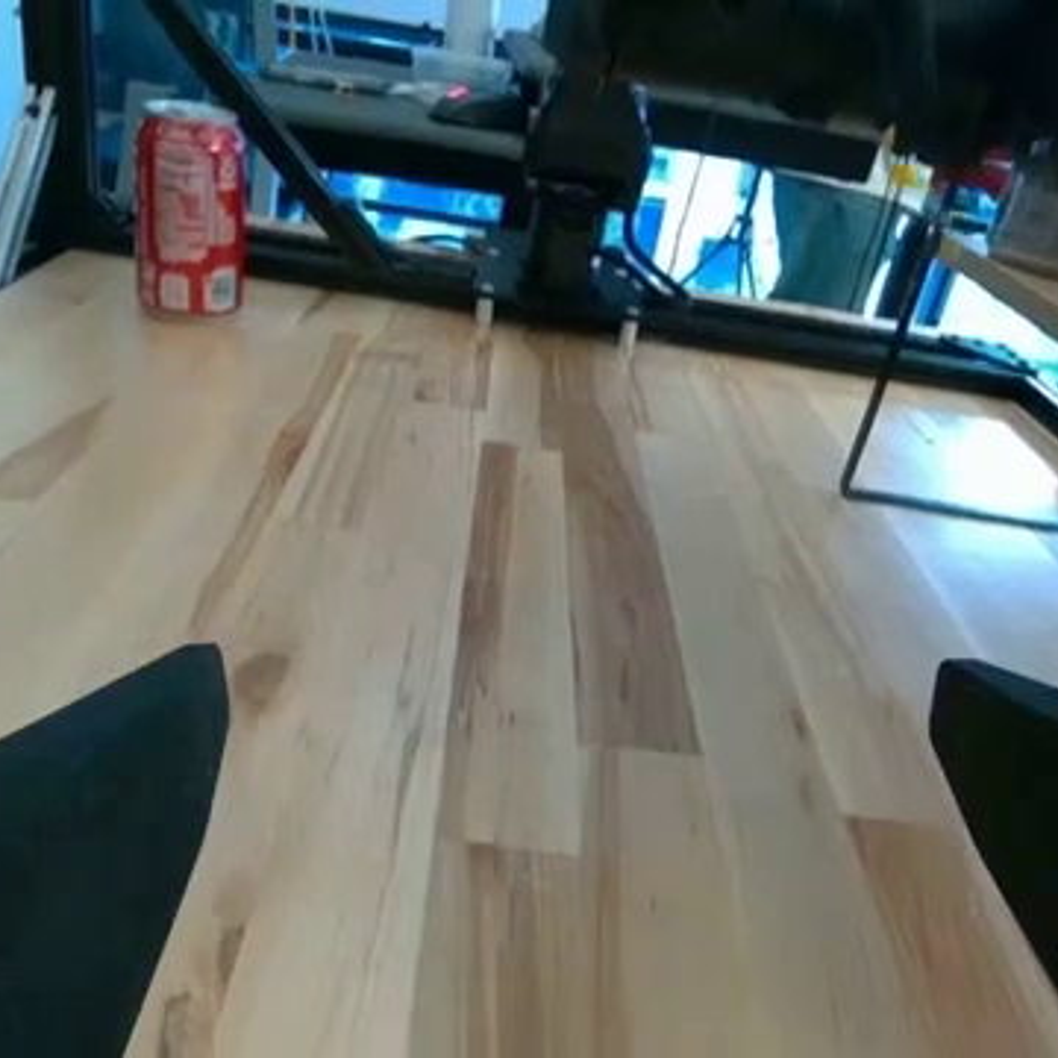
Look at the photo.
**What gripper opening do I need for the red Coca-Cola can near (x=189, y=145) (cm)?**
I'd put it at 5.9 cm.

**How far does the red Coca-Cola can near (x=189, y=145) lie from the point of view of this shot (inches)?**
Roughly 21.6 in from the viewpoint.

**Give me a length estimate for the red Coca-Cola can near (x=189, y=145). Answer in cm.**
Estimated 12.2 cm.

